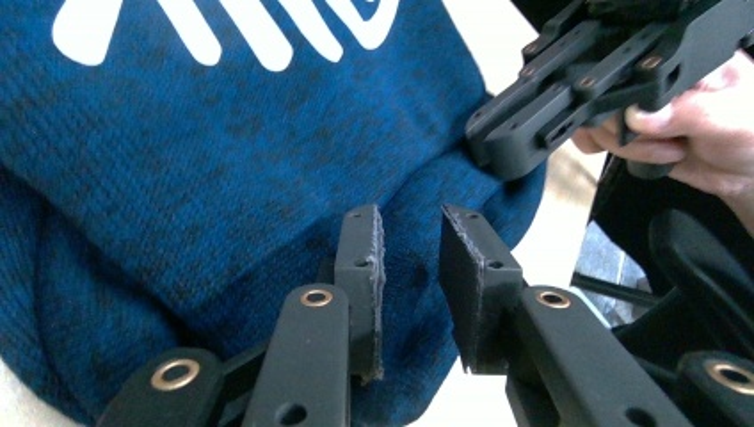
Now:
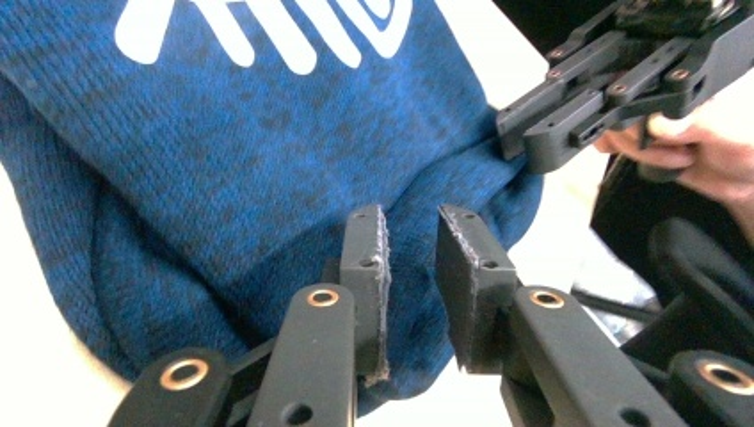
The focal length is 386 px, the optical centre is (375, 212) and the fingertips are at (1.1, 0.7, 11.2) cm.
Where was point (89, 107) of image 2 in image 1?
[21, 117]
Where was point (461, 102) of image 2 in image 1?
[452, 94]
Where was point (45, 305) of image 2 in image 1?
out of view
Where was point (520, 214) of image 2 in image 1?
[518, 215]
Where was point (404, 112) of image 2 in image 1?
[390, 111]
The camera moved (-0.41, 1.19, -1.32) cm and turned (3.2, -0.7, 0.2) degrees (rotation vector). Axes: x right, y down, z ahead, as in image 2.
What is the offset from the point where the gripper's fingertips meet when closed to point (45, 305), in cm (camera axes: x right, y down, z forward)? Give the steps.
Match in image 1: out of view, so can't triangulate
Depth by eye ≈ 9.8 cm
Right of the camera = (x - centre x) × depth / focal length = (45 - 375) × 9.8 / 386 = -8.4 cm
Down from the camera = (y - centre y) × depth / focal length = (305 - 212) × 9.8 / 386 = 2.4 cm
Offset = (right, down, depth) - fingertips = (-8.4, 2.4, 9.8) - (1.1, 0.7, 11.2) = (-9.5, 1.7, -1.4) cm
Would the fingertips close on that exact spot? no
